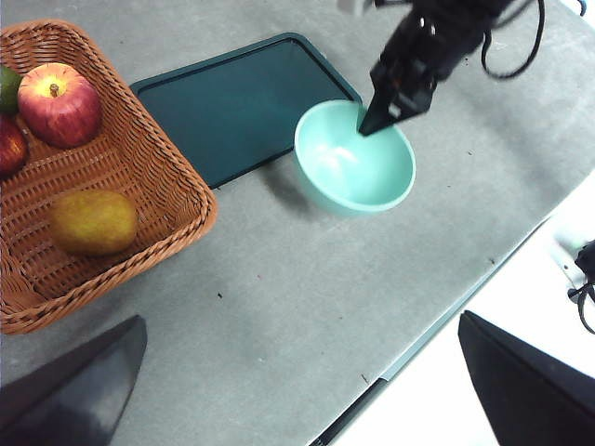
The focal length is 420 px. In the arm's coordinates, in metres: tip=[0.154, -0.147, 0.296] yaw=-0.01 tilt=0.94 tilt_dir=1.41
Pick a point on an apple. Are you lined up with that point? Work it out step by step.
Apple: at (59, 101)
Where the gripper would land if it went straight down: (240, 435)
Error right in the image ≈ -0.190 m
Error up in the image ≈ 0.259 m
Image right, in the arm's axes = (cos(yaw), sin(yaw)) = (cos(-0.01), sin(-0.01)) = (1.000, -0.010)
Image up, in the arm's axes = (-sin(yaw), cos(yaw)) = (0.010, 1.000)
Move = error right * image right + error up * image up = -0.190 * (1.000, -0.010) + 0.259 * (0.010, 1.000) = (-0.187, 0.261) m
New position = tip + move = (0.154, -0.147) + (-0.187, 0.261) = (-0.033, 0.114) m
Distance to move = sqrt((-0.187)^2 + 0.261^2) = 0.321 m
Lined up (within 0.02 m)? 0.321 >= 0.02, so no
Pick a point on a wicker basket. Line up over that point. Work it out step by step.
Wicker basket: at (131, 160)
Where the gripper would land if it went straight down: (240, 435)
Error right in the image ≈ -0.132 m
Error up in the image ≈ 0.247 m
Image right, in the arm's axes = (cos(yaw), sin(yaw)) = (cos(-0.01), sin(-0.01)) = (1.000, -0.010)
Image up, in the arm's axes = (-sin(yaw), cos(yaw)) = (0.010, 1.000)
Move = error right * image right + error up * image up = -0.132 * (1.000, -0.010) + 0.247 * (0.010, 1.000) = (-0.130, 0.248) m
New position = tip + move = (0.154, -0.147) + (-0.130, 0.248) = (0.024, 0.101) m
Distance to move = sqrt((-0.130)^2 + 0.248^2) = 0.280 m
Already lined up (within 0.02 m)? 0.280 >= 0.02, so no
